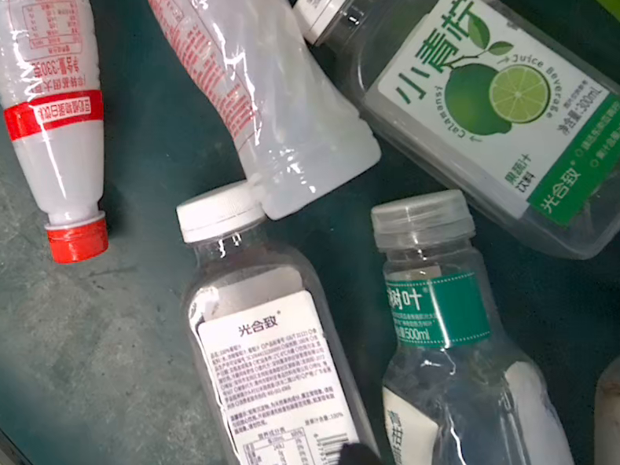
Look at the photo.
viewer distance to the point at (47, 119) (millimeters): 216
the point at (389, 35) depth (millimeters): 237
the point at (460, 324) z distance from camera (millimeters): 255
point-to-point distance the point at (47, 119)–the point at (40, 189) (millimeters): 33
